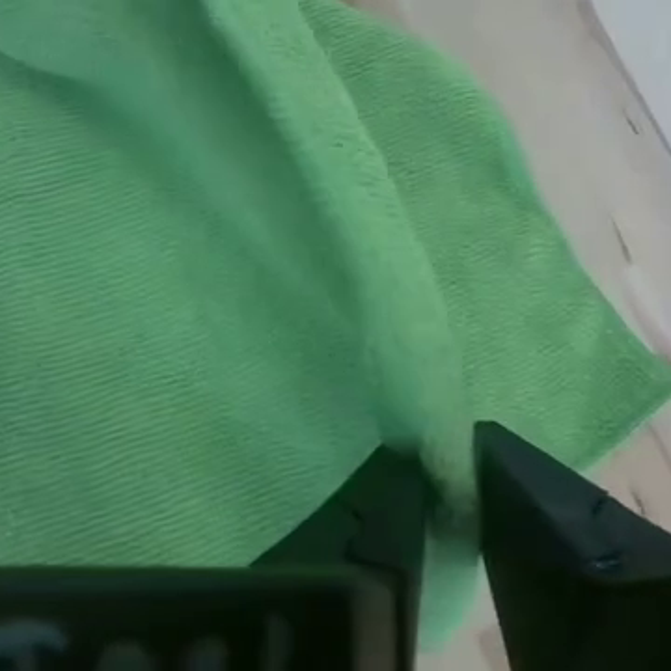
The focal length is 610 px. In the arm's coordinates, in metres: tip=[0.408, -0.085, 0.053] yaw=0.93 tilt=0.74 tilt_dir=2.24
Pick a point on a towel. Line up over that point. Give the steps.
Towel: at (433, 444)
Spot straight below the gripper: (377, 480)
Error right in the picture ≈ -0.007 m (as if seen from straight overhead; perspective puts the point's pixel right of the landing spot)
Error up in the picture ≈ -0.004 m
Picture right, in the arm's axes = (cos(yaw), sin(yaw)) = (cos(0.93), sin(0.93)) = (0.598, 0.802)
Picture up, in the arm's axes = (-sin(yaw), cos(yaw)) = (-0.802, 0.598)
Move = error right × picture right + error up × picture up = -0.007 × (0.598, 0.802) + (-0.004) × (-0.802, 0.598) = (-0.001, -0.008) m
Target = tip + move = (0.408, -0.085) + (-0.001, -0.008) = (0.407, -0.093) m
Length of the move = √((-0.001)² + (-0.008)²) = 0.008 m
Lined up before moving (within 0.02 m)? 0.008 < 0.02, so yes
